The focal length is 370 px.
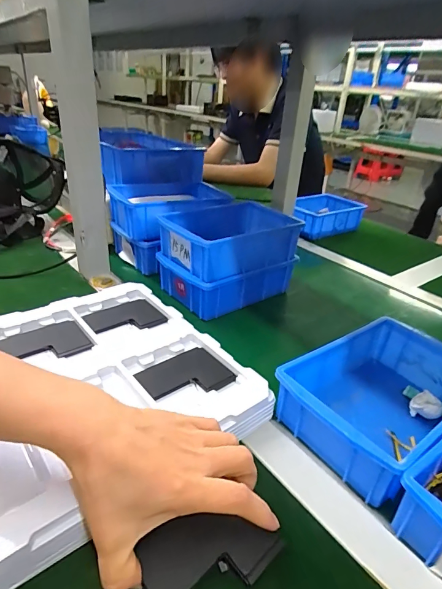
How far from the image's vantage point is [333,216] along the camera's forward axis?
2.901ft

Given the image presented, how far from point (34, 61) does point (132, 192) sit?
1732mm

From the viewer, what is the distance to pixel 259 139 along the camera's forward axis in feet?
4.603

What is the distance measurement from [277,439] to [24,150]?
768mm

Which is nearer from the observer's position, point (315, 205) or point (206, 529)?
point (206, 529)

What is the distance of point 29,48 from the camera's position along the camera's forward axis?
1746mm

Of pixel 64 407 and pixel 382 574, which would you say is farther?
pixel 382 574

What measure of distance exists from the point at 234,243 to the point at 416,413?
0.978ft

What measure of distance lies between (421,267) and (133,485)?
0.761 meters

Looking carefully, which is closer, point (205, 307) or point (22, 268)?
point (205, 307)

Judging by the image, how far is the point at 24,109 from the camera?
2.201 meters

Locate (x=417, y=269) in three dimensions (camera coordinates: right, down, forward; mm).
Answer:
(416, -54, 788)

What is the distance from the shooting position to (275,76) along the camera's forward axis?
4.328 feet

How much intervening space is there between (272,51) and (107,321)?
1.120 metres

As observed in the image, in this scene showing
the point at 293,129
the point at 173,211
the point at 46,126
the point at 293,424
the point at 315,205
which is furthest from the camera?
the point at 46,126

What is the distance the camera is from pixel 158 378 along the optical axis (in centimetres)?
40.1

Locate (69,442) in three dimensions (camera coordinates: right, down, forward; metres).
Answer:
(-0.094, 0.092, 0.231)

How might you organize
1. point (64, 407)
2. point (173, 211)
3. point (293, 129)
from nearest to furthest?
point (64, 407) → point (173, 211) → point (293, 129)

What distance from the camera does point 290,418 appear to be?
0.372 m

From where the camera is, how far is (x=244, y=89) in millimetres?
1356

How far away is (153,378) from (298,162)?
1.983 feet

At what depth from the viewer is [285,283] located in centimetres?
61.4

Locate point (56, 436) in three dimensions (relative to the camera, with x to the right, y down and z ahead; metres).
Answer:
(-0.102, 0.088, 0.231)
